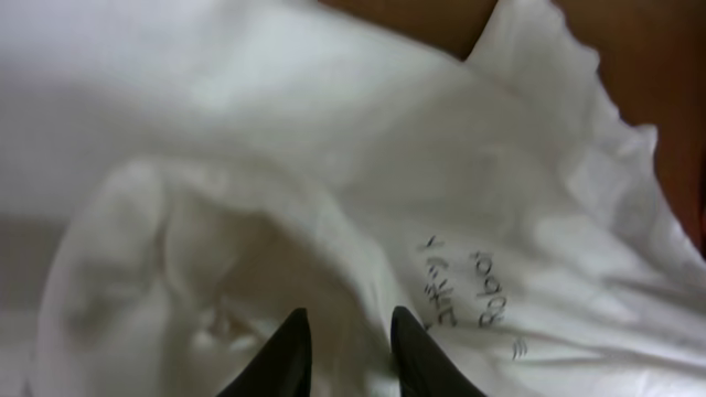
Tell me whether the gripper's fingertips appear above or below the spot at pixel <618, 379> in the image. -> above
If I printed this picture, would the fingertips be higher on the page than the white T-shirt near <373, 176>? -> no
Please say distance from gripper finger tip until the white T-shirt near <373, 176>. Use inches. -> 3.6
